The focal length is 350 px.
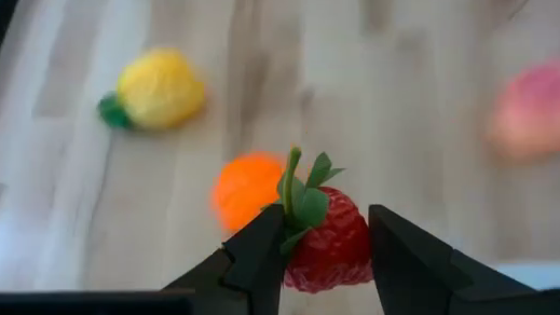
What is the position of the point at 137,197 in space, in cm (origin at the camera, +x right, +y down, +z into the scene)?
(-9.9, 2.8, 24.7)

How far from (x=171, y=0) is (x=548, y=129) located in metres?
0.290

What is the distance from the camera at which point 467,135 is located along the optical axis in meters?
0.217

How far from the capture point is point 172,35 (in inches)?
11.31

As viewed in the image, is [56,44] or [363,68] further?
[56,44]

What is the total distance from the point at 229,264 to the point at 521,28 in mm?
265

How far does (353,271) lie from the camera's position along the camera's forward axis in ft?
0.325

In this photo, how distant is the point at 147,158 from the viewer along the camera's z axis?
25.5 cm

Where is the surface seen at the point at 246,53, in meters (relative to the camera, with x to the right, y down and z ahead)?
(-0.025, -0.079, 0.268)

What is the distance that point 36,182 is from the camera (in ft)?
0.876

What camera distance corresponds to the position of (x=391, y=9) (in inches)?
10.10

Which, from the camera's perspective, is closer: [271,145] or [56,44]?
[271,145]

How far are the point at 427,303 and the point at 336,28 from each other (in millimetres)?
231

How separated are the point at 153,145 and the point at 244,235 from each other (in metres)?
0.196

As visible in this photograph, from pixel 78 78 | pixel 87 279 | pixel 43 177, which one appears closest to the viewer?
pixel 87 279

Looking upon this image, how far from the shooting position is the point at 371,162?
8.78 inches

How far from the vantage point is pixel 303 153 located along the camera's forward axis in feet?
0.767
